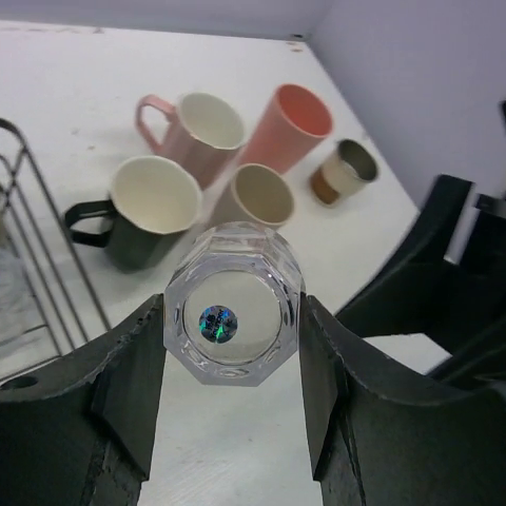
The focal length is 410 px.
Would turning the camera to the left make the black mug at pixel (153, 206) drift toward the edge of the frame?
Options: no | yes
no
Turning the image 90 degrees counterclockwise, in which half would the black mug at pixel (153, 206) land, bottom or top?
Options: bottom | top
bottom
